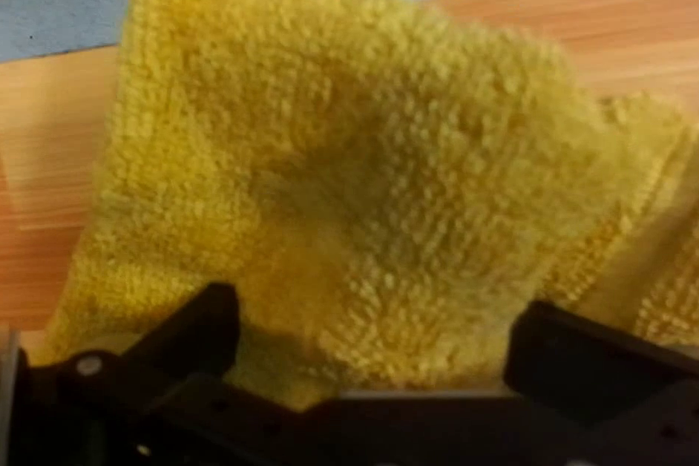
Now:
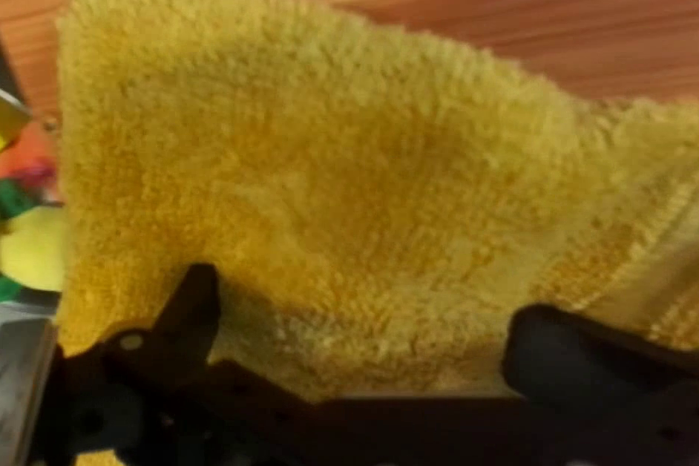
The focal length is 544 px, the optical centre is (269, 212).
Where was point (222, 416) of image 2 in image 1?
on the gripper
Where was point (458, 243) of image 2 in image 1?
hidden
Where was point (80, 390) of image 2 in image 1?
on the gripper
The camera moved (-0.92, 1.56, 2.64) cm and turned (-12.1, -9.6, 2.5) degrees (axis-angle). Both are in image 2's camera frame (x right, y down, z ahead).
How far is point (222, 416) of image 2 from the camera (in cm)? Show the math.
In image 1: it moves with the camera, so can't triangulate
Depth by eye ≈ 8.3 cm
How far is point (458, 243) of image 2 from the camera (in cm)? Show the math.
In image 1: hidden, so can't triangulate
Depth by eye ≈ 12.3 cm
